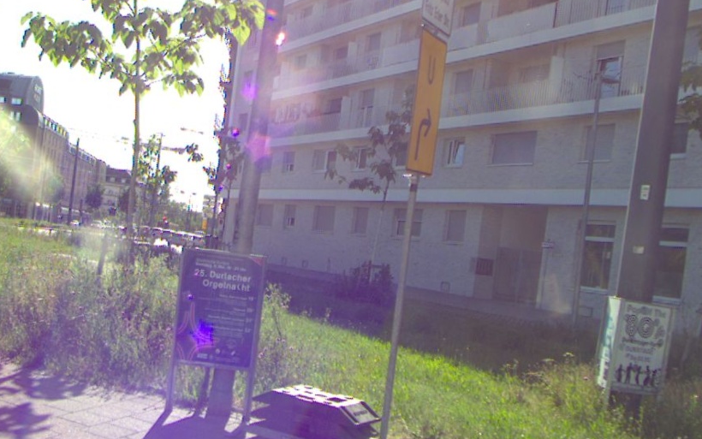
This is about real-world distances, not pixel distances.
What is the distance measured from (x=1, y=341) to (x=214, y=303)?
2.72 m

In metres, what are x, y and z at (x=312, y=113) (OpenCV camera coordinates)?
(-2.25, -5.68, 47.81)

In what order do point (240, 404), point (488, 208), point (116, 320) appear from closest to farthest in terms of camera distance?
point (240, 404) → point (116, 320) → point (488, 208)

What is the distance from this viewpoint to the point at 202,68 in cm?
1111

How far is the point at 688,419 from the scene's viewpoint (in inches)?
324

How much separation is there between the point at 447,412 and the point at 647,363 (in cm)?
221

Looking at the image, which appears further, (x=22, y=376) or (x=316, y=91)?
(x=316, y=91)

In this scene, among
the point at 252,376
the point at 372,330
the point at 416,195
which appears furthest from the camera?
the point at 416,195

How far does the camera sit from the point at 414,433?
7.09m

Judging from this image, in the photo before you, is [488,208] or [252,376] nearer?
[252,376]

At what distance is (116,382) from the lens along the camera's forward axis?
710 cm

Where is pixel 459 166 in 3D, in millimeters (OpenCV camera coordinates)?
(4433, -2166, 37601)

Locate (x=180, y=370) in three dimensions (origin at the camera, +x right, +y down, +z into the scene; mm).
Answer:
(-1399, 1195, 6766)

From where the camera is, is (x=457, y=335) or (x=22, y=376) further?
(x=457, y=335)

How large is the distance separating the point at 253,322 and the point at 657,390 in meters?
4.56

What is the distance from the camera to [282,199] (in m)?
50.1

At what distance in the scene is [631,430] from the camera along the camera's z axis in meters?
8.37

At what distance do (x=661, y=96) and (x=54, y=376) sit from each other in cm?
650

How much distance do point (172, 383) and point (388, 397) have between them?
111 inches

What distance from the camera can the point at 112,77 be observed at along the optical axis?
11521 mm

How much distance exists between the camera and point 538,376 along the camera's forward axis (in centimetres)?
1150

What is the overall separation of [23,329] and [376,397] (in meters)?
3.52

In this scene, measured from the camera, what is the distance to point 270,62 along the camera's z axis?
21.8 feet
